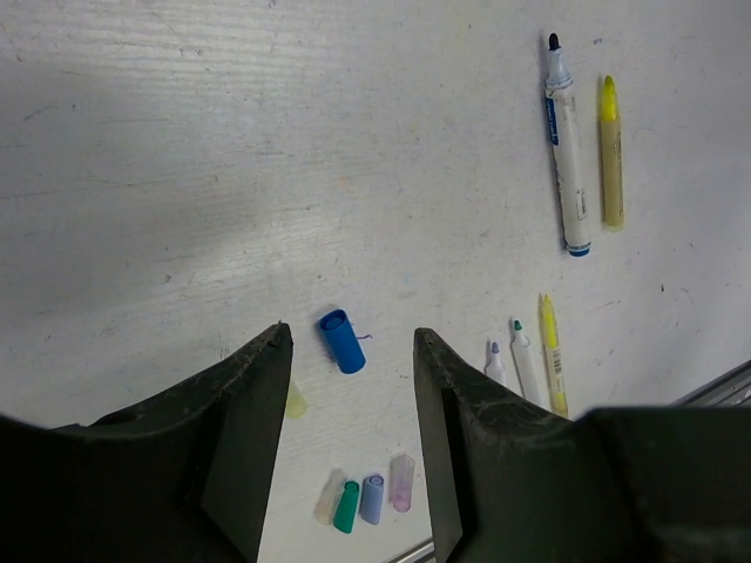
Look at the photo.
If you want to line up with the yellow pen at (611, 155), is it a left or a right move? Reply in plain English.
The answer is right.
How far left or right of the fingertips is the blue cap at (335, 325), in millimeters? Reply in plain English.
Approximately 11 mm left.
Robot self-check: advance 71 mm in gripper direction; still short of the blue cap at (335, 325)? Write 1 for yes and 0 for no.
0
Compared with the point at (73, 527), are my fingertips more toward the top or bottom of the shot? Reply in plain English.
The fingertips are closer to the top edge than the point at (73, 527).
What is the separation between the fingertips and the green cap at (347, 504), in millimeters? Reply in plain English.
Distance is 176 mm.
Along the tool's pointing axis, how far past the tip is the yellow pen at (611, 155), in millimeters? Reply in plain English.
About 170 mm.
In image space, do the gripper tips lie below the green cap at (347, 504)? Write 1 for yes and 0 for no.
0.
